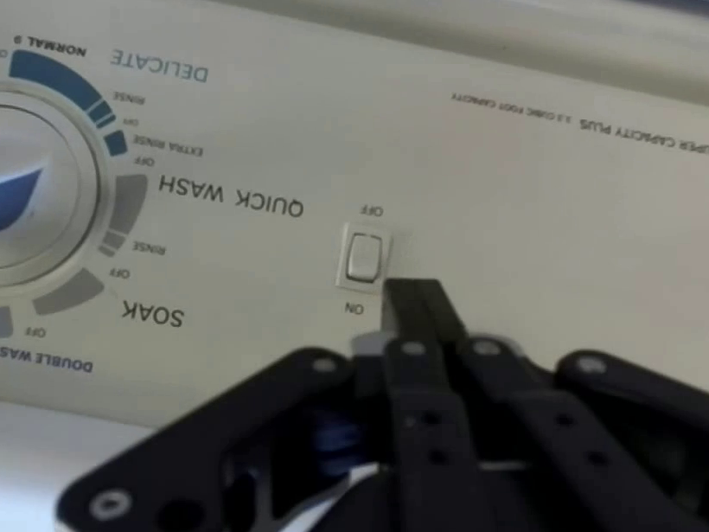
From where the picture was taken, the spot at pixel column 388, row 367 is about 4.8 in away.
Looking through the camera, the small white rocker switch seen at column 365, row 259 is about 8.1 in away.
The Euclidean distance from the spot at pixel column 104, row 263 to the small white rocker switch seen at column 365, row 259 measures 3.3 in.
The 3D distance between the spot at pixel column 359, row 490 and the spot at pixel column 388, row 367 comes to 1.3 in.
